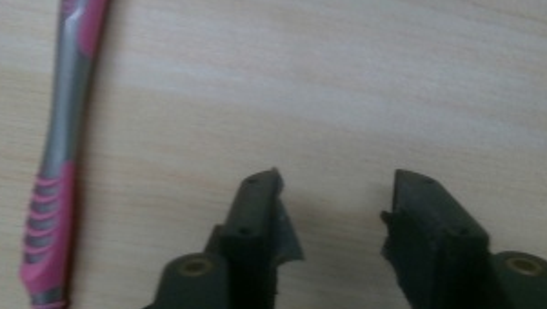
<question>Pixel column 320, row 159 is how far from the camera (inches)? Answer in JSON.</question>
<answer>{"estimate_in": 5.0}</answer>
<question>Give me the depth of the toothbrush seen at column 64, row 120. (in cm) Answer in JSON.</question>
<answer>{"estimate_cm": 13.1}</answer>
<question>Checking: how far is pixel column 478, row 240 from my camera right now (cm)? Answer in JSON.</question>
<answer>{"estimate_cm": 6.5}</answer>
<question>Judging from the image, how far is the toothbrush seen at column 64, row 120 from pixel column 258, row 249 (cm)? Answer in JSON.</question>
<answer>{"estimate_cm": 9.3}</answer>
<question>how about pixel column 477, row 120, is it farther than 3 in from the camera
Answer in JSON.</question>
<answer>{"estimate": true}</answer>
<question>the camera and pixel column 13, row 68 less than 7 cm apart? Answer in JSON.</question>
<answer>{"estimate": false}</answer>
